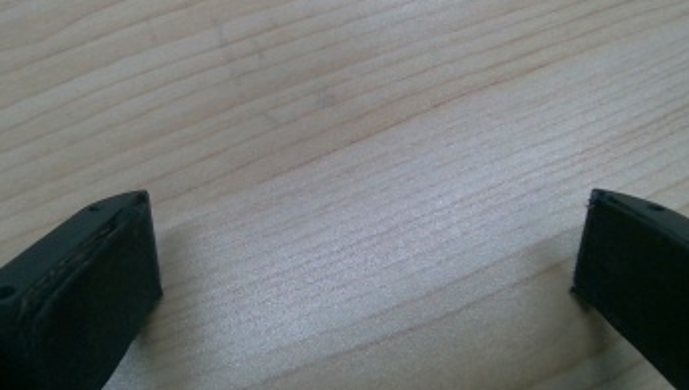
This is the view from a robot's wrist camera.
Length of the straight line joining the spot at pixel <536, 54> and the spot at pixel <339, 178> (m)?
about 0.070 m
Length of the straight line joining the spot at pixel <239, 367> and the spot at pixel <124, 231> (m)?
about 0.038 m
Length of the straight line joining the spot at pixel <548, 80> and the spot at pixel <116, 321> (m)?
about 0.121 m
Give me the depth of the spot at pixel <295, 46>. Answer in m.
about 0.125 m
